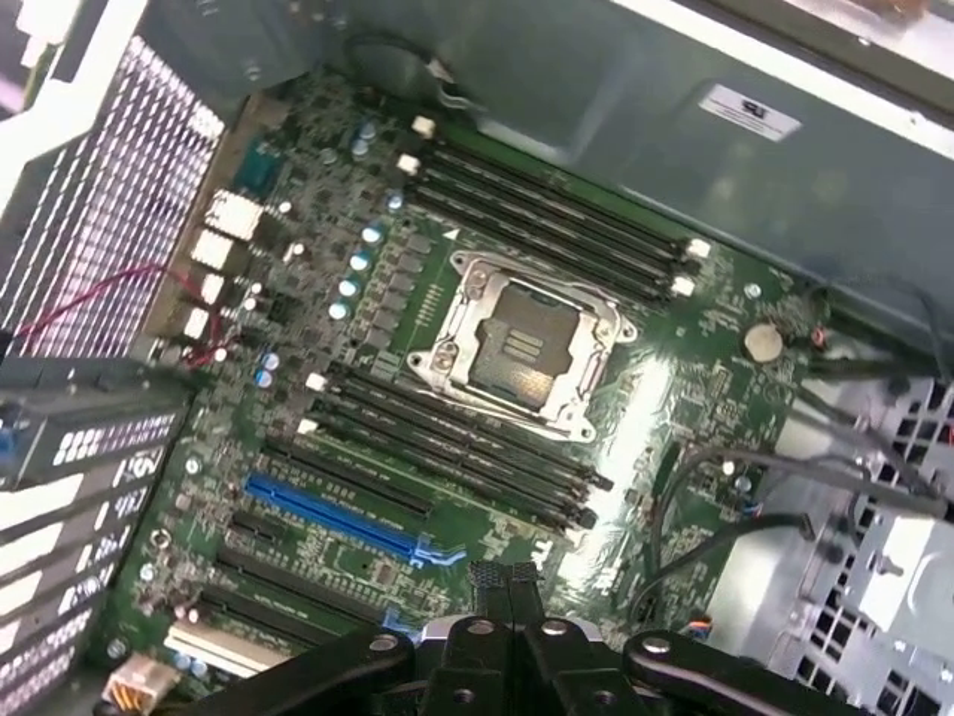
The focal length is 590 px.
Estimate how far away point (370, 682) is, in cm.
9.2
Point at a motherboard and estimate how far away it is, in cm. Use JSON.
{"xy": [479, 354], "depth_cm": 29.8}
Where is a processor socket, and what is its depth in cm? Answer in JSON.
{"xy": [525, 343], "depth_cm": 30.0}
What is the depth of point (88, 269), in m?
0.209
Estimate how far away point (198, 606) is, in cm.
29.0
